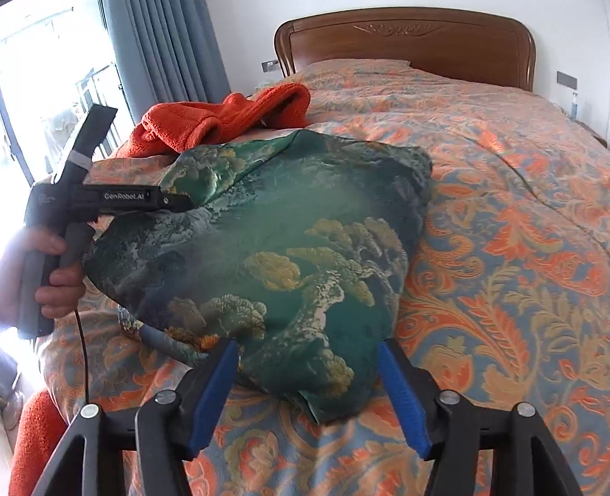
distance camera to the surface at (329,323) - 17.0cm.
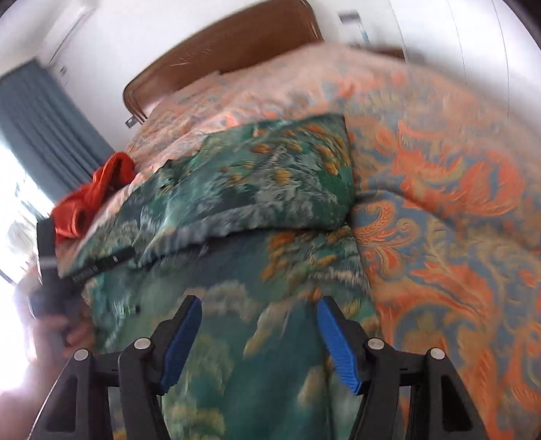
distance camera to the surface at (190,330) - 9.0cm.
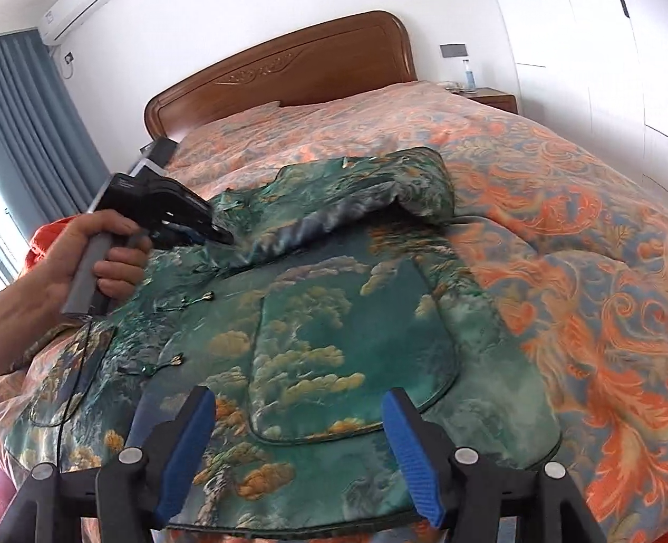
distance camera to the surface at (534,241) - 30.6cm.
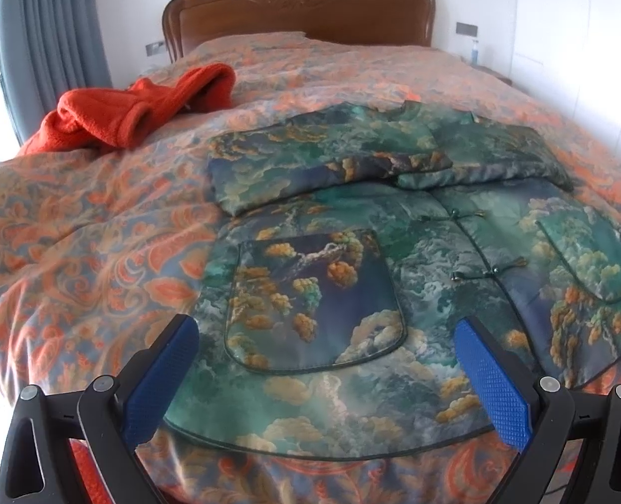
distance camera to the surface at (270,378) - 20.4cm.
